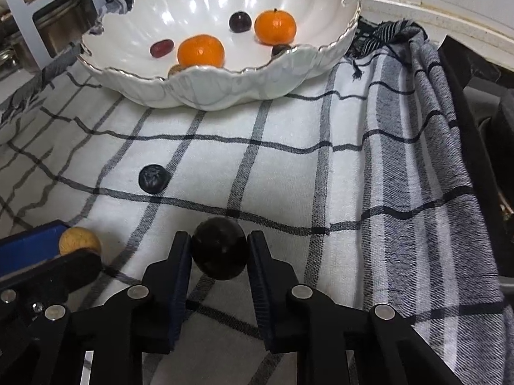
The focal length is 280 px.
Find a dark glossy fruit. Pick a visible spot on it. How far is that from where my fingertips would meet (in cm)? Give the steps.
Where the fingertips would meet: pixel (221, 240), depth ≈ 12.9 cm
Dark glossy fruit: pixel (220, 251), depth ≈ 11.1 cm
Ahead = object depth − fingertip depth = 11.1 − 12.9 = -1.8 cm
Right of the fingertips ≈ 0.0 cm
Down from the fingertips ≈ 0.0 cm
Straight-line distance = √(ahead² + right² + down²) = √((-1.8)² + 0.0² + 0.0²) = 1.8 cm
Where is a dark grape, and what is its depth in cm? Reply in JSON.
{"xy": [160, 49], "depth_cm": 30.6}
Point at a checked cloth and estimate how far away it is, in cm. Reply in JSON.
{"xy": [351, 177], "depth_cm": 16.7}
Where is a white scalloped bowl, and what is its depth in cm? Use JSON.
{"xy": [117, 59], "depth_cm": 27.7}
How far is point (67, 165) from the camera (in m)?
0.226
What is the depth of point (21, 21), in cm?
28.9
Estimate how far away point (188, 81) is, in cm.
16.4
